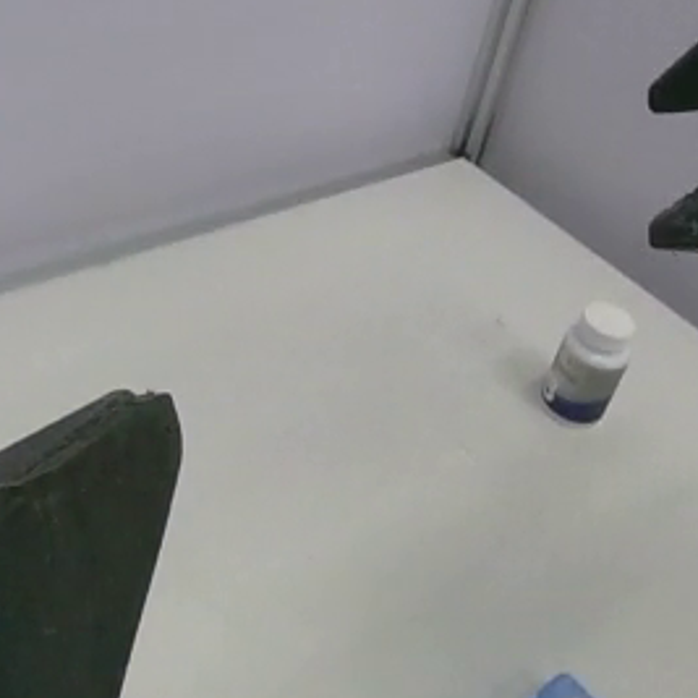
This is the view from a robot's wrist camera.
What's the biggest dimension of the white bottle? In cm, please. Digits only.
9.1

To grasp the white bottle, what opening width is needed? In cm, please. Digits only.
4.9

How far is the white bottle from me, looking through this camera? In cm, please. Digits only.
73.6

